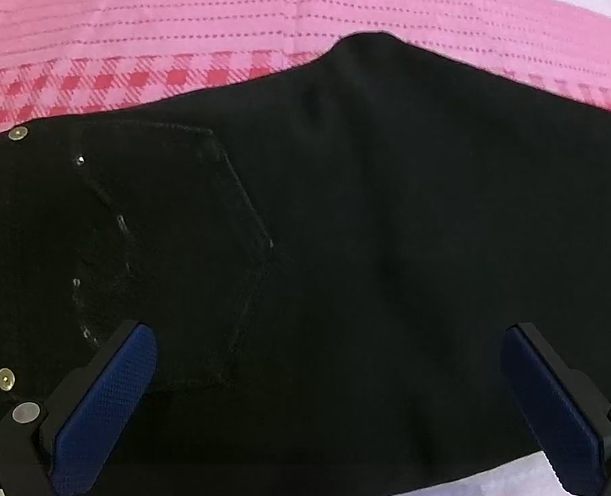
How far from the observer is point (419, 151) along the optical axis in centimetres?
20.2

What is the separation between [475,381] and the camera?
0.17m

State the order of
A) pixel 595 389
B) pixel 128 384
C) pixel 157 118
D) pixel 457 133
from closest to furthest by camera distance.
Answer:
1. pixel 595 389
2. pixel 128 384
3. pixel 157 118
4. pixel 457 133

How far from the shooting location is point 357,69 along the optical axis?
21.0cm

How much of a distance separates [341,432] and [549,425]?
9.3cm

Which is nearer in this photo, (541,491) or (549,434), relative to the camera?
(549,434)

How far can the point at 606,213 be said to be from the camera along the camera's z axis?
204 mm

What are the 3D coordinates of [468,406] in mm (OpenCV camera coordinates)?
(69, 70, 161)

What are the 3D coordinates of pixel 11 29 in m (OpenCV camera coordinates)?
(-0.253, -0.174, 0.249)

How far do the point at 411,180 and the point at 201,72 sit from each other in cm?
14.4

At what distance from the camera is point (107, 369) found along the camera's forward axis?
0.294ft

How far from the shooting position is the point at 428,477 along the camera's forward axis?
0.492ft

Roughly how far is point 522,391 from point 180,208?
144mm

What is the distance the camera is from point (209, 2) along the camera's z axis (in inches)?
10.40

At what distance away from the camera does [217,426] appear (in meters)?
0.15

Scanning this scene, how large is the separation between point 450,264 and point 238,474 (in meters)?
0.13

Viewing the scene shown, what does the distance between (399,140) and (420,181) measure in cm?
2.5

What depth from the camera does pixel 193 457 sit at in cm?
14.5

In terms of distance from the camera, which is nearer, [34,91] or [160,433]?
[160,433]

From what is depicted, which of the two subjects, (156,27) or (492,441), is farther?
(156,27)

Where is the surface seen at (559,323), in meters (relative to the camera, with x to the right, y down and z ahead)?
(0.126, 0.041, 0.179)

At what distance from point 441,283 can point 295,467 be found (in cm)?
10.2

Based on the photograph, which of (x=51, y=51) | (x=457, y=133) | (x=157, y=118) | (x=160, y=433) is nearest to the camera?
(x=160, y=433)
